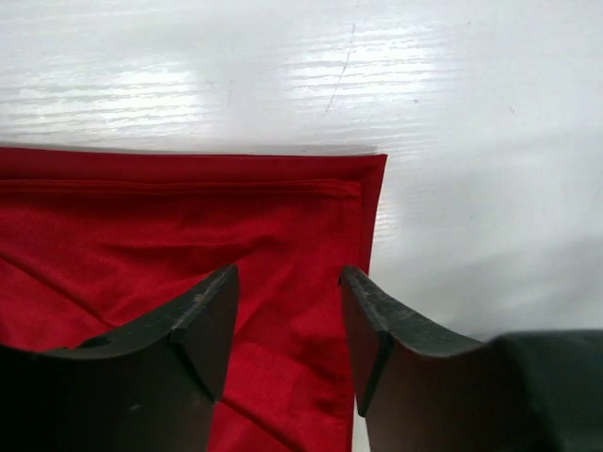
From the viewpoint of this photo, the spot at pixel column 491, row 243 is 24.6 centimetres away.
The distance from the camera to the spot at pixel column 234, row 171 is 19.8 centimetres.
The spot at pixel column 526, row 423 sits 5.4 centimetres from the camera.
The real-world distance between the spot at pixel column 214, row 143 and the spot at pixel column 448, row 95 is approximately 13.3 centimetres.
Measured point to point, the spot at pixel column 475, row 320 and the spot at pixel column 526, row 423 are 3.5 centimetres apart.
